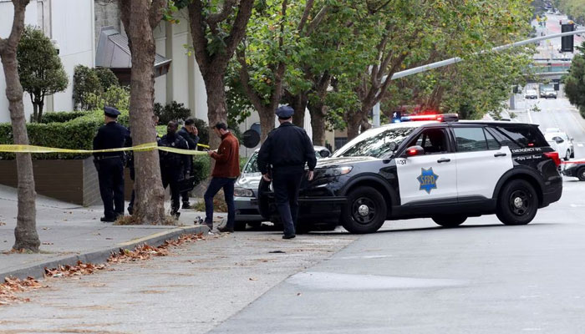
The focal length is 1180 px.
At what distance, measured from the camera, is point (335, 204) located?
677 inches

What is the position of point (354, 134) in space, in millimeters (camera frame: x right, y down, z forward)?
(2064, -1094, 38969)

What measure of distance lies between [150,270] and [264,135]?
14825 mm

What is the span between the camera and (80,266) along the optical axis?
12484 millimetres

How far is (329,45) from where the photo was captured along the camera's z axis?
30969 mm

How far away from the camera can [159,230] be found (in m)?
16.6

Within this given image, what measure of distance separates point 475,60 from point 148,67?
86.1 feet

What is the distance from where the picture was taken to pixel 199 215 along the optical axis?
22.3 metres

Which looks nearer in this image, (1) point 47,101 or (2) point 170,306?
(2) point 170,306

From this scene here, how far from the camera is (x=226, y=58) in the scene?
2286 centimetres

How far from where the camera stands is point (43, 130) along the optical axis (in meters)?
24.2

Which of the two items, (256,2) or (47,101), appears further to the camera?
(47,101)

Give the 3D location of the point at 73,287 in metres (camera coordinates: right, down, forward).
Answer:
(-2.05, 1.13, 11.01)

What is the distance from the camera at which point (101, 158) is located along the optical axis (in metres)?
18.9

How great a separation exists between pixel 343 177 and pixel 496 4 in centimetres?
1705

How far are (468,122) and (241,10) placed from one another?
18.2 feet

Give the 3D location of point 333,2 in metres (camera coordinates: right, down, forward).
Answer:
(0.91, -3.62, 25.81)

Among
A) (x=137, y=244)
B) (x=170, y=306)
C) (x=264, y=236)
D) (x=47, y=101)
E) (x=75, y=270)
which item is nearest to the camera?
(x=170, y=306)

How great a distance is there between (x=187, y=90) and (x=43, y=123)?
57.7 ft

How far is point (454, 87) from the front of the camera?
52.8 metres

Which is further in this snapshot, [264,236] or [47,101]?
[47,101]

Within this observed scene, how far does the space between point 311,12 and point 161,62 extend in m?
7.96

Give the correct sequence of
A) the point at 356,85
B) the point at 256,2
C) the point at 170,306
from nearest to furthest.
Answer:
the point at 170,306 < the point at 256,2 < the point at 356,85
